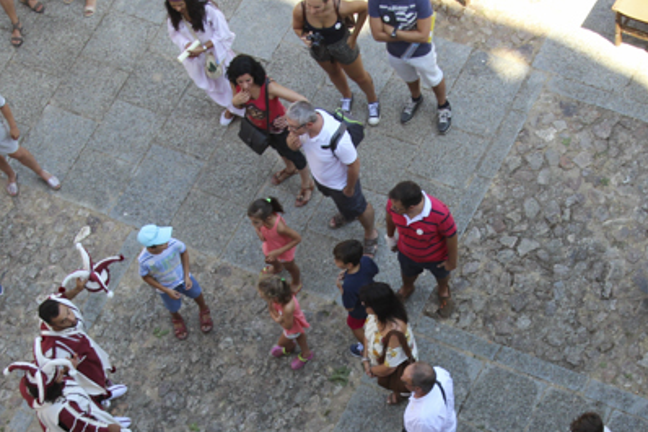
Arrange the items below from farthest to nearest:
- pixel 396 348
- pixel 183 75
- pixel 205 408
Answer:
pixel 183 75 > pixel 205 408 > pixel 396 348

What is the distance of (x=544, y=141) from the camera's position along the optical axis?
8.45m

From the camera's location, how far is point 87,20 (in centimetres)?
1014

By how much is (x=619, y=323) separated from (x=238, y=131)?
3442 millimetres

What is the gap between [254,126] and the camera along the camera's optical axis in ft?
26.3

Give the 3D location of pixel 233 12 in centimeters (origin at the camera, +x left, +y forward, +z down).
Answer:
(79, 984, -180)

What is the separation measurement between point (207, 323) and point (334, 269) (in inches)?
40.3

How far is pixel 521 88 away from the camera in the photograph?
28.9 ft

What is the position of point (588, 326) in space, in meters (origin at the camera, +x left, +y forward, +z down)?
(-1.89, 7.43, 0.79)

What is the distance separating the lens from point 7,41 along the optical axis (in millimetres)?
10160

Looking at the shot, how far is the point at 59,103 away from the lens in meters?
9.66

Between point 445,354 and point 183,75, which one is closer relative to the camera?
point 445,354

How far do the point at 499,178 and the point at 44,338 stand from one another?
3.57 m

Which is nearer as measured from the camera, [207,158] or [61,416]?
[61,416]

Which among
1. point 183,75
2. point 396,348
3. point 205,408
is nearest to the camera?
point 396,348

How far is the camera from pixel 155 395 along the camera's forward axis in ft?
25.9

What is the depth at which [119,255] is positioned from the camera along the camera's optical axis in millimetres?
8660

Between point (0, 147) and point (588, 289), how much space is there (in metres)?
4.72

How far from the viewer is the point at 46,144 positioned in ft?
31.0

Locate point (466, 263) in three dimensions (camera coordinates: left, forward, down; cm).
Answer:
(-107, 793, 35)

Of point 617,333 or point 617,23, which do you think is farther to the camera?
point 617,23

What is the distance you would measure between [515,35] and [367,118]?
1.50 metres

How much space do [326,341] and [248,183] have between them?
1661 millimetres
